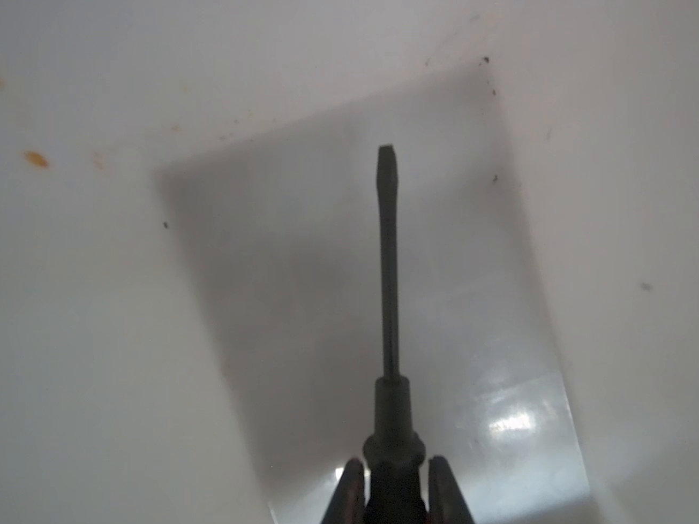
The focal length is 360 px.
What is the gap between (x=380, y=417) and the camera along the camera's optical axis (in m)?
0.081

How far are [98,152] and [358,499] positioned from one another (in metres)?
0.106

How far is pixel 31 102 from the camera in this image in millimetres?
108

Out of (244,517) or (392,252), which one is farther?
(244,517)

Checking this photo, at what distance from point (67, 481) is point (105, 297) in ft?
0.177

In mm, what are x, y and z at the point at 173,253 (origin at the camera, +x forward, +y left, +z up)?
(108, 48, 2)

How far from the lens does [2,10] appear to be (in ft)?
0.350

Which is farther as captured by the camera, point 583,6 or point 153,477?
point 153,477

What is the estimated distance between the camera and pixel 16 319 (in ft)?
0.375

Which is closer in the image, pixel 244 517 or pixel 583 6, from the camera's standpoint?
pixel 583 6

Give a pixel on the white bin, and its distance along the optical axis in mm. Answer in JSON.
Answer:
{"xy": [54, 283], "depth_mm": 112}

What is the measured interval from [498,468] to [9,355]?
0.145m

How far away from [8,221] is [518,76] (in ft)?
0.465

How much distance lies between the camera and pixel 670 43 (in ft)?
0.272

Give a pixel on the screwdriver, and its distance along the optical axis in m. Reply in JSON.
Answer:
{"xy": [389, 272], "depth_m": 0.086}

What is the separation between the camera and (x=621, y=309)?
0.093 metres

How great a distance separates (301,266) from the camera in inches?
4.13

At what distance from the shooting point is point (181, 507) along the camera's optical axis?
116 mm

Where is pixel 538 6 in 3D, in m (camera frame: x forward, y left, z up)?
(0.087, -0.048, 0.061)
